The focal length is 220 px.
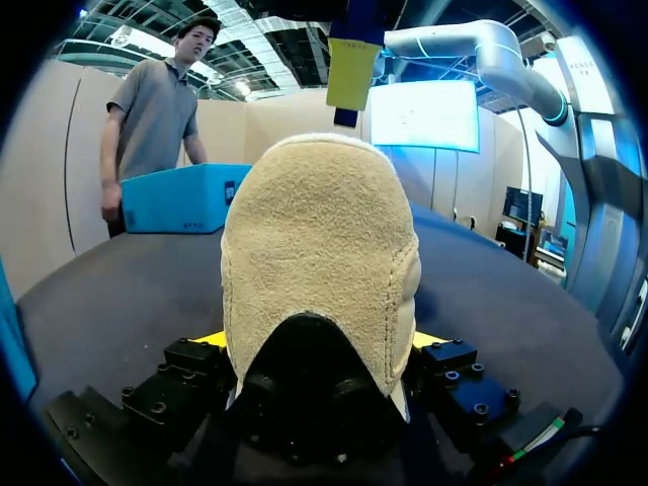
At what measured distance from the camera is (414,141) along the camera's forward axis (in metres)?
1.602

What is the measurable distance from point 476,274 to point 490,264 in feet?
0.239

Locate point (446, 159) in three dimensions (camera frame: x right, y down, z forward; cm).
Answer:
(128.2, -92.0, 181.7)

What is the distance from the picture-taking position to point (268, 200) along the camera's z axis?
0.053m

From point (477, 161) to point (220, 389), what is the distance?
2.626 m

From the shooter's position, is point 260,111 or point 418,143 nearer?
point 418,143

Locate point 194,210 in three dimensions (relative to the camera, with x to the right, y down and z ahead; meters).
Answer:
(-0.255, -0.076, 0.371)

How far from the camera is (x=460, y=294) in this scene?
7.99 inches

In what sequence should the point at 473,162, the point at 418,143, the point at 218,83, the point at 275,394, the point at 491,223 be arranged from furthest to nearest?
the point at 218,83
the point at 491,223
the point at 473,162
the point at 418,143
the point at 275,394

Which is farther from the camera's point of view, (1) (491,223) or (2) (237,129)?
(2) (237,129)

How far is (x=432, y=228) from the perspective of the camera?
48.9 cm

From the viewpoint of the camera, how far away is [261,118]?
231.3 centimetres

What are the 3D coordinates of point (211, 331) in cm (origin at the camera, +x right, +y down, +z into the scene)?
(-8.8, 6.6, 14.4)

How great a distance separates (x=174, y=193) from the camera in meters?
0.357

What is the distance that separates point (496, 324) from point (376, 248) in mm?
195

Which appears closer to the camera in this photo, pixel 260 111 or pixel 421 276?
pixel 421 276

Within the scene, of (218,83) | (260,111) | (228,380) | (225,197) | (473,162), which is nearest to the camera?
(228,380)

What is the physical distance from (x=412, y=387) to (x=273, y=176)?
0.309 feet

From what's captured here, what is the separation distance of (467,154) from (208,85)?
225.41 inches

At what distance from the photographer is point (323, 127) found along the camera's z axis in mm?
2159

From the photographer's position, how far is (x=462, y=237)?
0.421 meters

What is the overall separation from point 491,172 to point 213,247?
2.701 meters

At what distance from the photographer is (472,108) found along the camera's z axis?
44.15 inches
